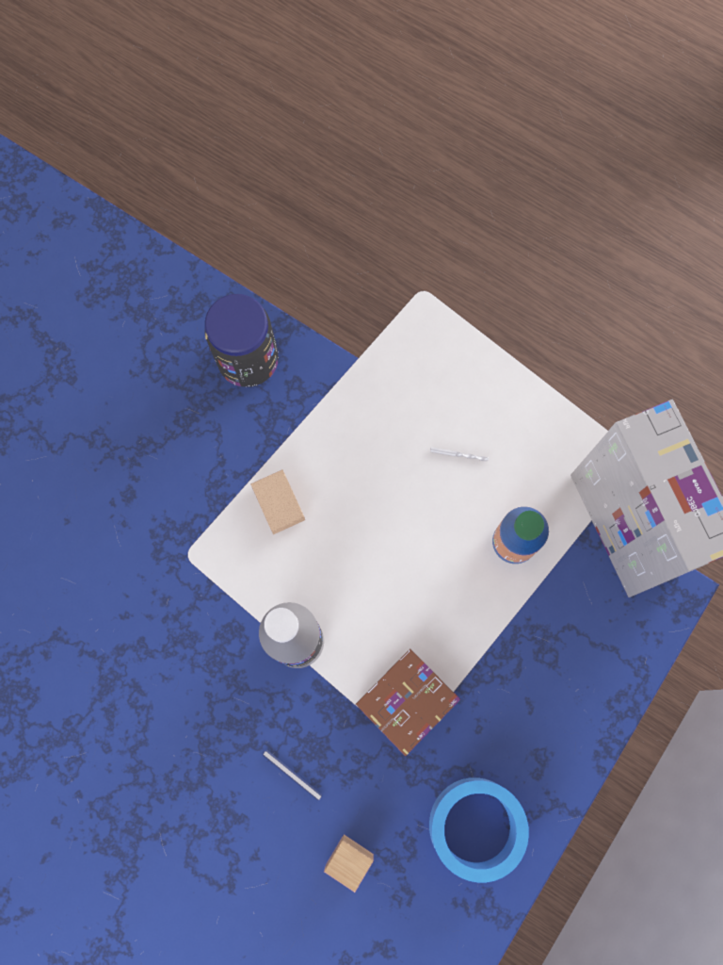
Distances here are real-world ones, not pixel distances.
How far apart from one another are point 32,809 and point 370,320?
112.5 cm

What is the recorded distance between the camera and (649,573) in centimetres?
103.3

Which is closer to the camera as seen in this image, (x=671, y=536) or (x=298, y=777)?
(x=671, y=536)

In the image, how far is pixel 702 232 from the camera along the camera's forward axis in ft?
6.37

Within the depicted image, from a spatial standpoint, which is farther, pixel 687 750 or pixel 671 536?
pixel 687 750

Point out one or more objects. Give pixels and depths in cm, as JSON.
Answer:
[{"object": "box", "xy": [278, 501], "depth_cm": 114.1}, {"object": "block", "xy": [348, 863], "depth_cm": 102.5}]

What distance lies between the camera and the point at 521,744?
1.10 meters

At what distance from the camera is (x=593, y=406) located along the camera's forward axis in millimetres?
1864

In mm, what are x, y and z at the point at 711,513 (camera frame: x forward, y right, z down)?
(933, 331, 29)

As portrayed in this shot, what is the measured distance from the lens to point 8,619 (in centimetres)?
113.3

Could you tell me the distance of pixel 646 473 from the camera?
3.091 feet

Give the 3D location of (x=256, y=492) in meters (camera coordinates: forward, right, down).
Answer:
(1.144, -0.122, 0.011)

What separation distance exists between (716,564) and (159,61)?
1.49m

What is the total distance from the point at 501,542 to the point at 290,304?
96.6 centimetres

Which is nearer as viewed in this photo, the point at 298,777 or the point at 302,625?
the point at 302,625

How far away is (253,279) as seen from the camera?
192.5 centimetres

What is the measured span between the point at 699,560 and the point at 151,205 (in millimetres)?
1417

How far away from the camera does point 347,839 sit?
3.484 feet
